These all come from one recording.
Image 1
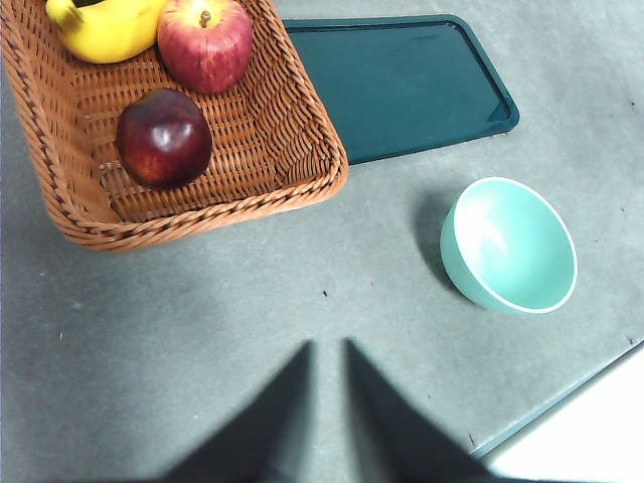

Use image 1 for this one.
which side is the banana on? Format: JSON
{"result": "left"}
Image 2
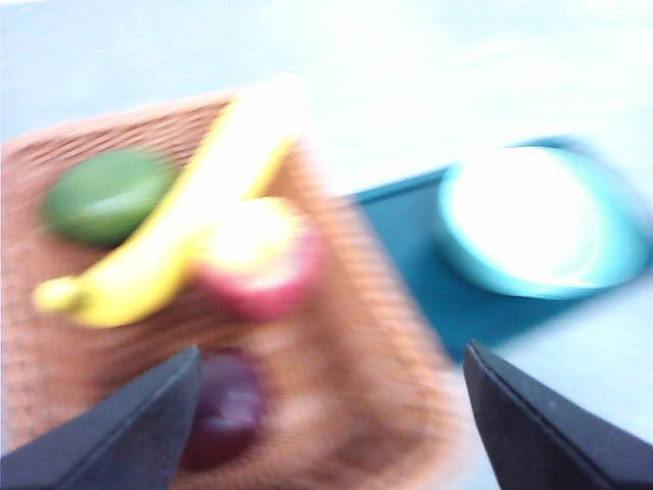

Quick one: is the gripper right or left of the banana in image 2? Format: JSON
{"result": "right"}
